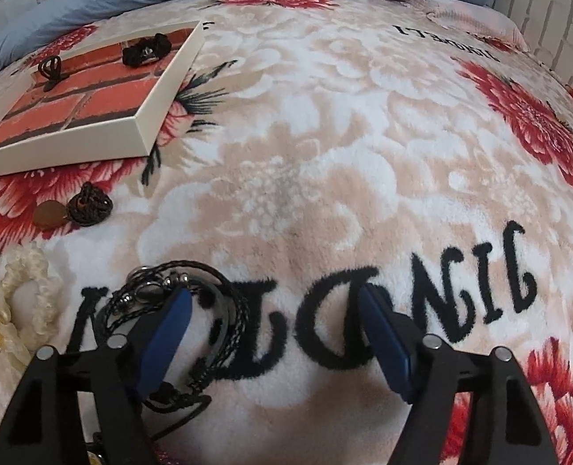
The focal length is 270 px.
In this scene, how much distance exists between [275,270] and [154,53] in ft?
0.97

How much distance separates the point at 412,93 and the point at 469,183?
113 millimetres

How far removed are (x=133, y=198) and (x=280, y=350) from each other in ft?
0.41

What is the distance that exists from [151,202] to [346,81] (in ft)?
0.64

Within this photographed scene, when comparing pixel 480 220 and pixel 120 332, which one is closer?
pixel 120 332

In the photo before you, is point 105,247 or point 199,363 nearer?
point 199,363

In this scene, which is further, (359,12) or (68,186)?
(359,12)

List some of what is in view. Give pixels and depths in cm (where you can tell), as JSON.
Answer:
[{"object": "black braided bracelet", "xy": [223, 312]}, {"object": "tray", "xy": [140, 132], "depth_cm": 14.8}]

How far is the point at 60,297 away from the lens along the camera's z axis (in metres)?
0.11

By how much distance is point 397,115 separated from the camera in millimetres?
194

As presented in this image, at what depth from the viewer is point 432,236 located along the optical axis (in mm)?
138

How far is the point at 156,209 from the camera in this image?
5.83 inches

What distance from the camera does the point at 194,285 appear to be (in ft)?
0.40

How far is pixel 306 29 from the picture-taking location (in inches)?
11.06

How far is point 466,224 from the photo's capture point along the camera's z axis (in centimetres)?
14.3

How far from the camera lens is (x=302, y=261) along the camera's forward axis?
0.432 ft

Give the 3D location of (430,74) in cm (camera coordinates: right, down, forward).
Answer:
(17.4, -18.2, 24.9)

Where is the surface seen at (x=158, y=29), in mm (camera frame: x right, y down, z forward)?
(-167, -268, 257)
